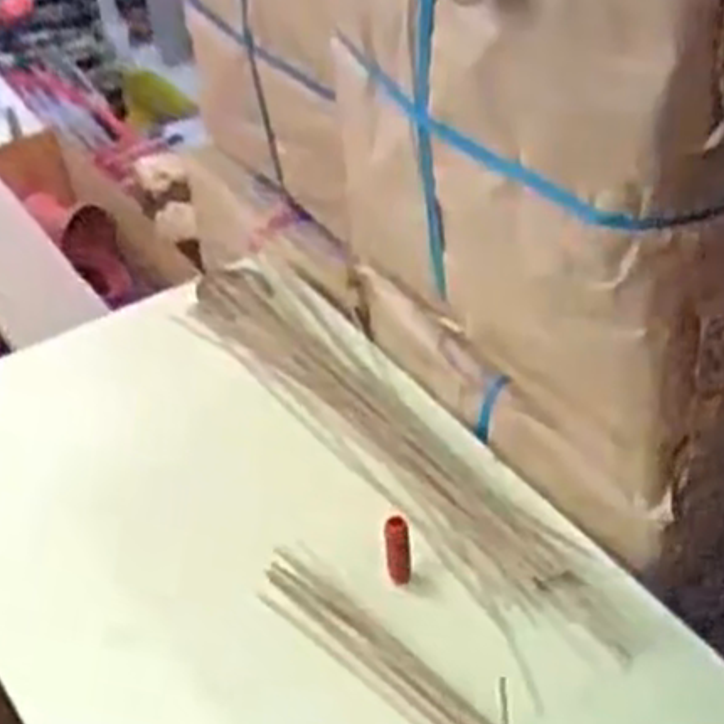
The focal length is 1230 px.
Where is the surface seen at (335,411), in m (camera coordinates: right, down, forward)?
(-0.021, 0.042, 1.016)

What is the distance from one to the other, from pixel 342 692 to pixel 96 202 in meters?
1.101

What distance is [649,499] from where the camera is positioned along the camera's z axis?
0.826 m

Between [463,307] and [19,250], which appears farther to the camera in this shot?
[19,250]

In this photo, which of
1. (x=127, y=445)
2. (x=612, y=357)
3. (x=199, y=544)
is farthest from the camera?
(x=127, y=445)

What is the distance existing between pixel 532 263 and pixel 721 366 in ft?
0.439

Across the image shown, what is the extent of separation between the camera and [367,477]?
37.73 inches

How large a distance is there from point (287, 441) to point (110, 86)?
185.4 centimetres

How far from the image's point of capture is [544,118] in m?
0.705

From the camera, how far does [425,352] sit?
105.2cm

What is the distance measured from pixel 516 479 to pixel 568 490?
0.053 metres

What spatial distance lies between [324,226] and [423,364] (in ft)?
0.809

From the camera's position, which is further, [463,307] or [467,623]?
[463,307]

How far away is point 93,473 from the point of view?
104.0cm

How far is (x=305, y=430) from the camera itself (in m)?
1.008

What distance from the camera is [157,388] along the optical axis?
3.595 feet

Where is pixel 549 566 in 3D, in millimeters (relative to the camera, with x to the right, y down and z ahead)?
(134, 146, 858)

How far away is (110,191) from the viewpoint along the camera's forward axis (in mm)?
1760

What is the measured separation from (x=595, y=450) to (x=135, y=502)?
0.385 meters

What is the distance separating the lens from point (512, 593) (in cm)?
84.5

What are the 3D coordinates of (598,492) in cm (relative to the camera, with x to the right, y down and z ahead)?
(16.9, 9.3, 86.1)

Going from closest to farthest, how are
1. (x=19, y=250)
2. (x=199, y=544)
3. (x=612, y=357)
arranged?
1. (x=612, y=357)
2. (x=199, y=544)
3. (x=19, y=250)

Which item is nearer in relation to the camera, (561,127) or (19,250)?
(561,127)
